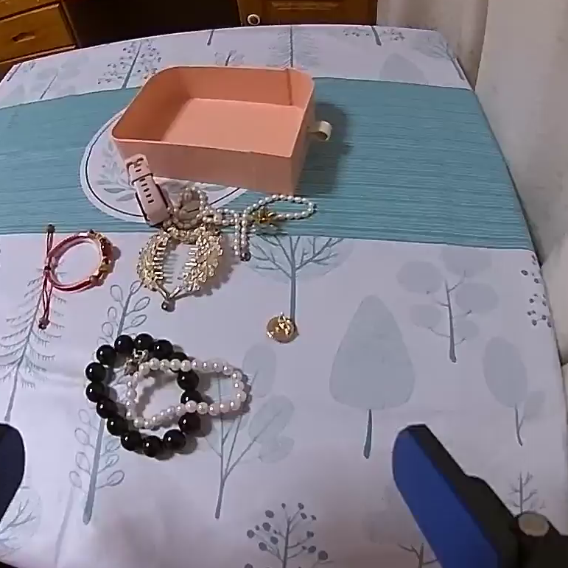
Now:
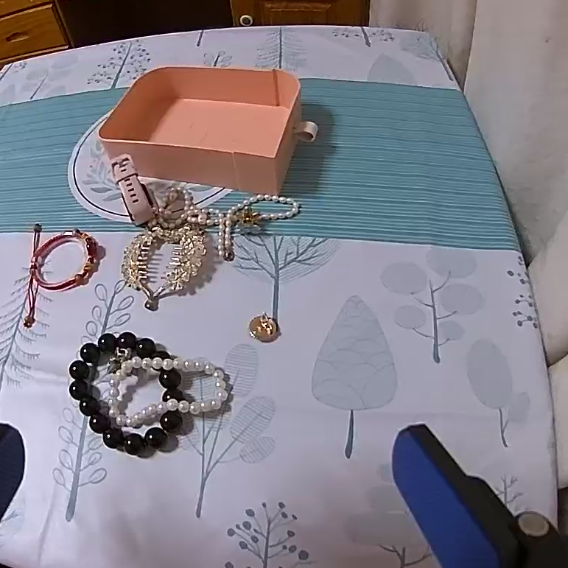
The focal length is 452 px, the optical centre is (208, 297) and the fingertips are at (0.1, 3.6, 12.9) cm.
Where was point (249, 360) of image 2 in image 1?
[267, 361]
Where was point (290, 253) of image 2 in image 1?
[306, 253]
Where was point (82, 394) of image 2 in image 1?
[99, 396]
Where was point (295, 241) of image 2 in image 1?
[311, 241]
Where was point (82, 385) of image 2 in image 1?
[98, 387]
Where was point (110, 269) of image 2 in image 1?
[125, 269]
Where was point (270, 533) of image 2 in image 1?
[290, 533]
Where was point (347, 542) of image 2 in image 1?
[366, 542]
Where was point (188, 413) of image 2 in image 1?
[206, 414]
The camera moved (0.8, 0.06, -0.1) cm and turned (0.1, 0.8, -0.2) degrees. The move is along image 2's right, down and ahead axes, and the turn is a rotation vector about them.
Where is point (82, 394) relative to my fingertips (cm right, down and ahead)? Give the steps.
Same point in image 1: (99, 396)
Lens distortion: too large to triangulate
Depth by eye ≈ 31.5 cm
Right of the camera ≈ -9.2 cm
Down from the camera ≈ 7.1 cm
From the fingertips = (right, down, depth) − fingertips = (-9.2, 7.1, 31.5) − (0.1, 3.6, 12.9) = (-9.3, 3.5, 18.6) cm
Between the fingers? no
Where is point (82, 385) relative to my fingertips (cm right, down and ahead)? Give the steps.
Same point in image 1: (98, 387)
Lens distortion: small
Without the rotation = (98, 387) rotated by (-0.1, -0.8, 0.2) degrees = (91, 388)
Parallax in x = 91 − 82 = 9 px, too small to triangulate
Depth by eye ≈ 31.6 cm
Right of the camera ≈ -9.2 cm
Down from the camera ≈ 6.4 cm
From the fingertips = (right, down, depth) − fingertips = (-9.2, 6.4, 31.6) − (0.1, 3.6, 12.9) = (-9.3, 2.8, 18.7) cm
Between the fingers? no
